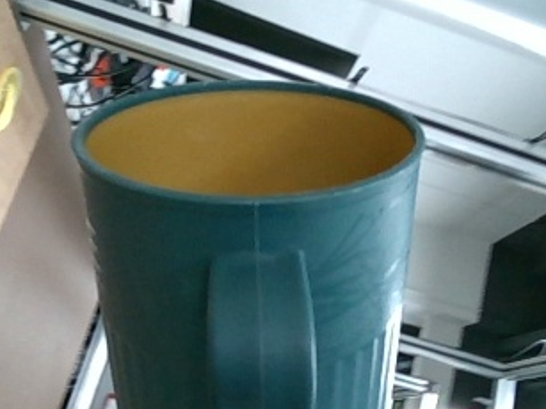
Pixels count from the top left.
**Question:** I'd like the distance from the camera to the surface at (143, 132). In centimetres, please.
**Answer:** 17.8 centimetres or so.

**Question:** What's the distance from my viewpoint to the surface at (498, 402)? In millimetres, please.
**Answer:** 1933 millimetres, roughly.

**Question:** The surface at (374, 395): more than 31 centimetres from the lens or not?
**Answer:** No

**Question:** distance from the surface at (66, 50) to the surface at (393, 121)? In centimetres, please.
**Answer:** About 87.8 centimetres apart.

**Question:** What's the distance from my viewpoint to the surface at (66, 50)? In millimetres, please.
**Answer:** It's 974 millimetres away.

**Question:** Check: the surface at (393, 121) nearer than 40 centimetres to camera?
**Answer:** Yes

